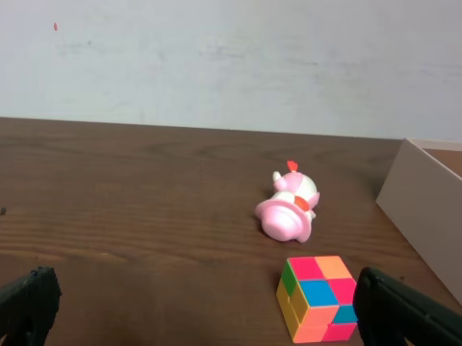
[request] If you spun the picture half a turn, which of the white-and-pink duck toy or the colour cube @ (316, 289) would sit lower in the frame?
[reply] the white-and-pink duck toy
[request] If this image loads line by line from the top down, which of the colour cube @ (316, 289) or the white-and-pink duck toy appears on screen first?
[reply] the white-and-pink duck toy
[request] If only the right half of the picture were blacked out, would the colour cube @ (316, 289) be mostly blacked out too?
[reply] yes
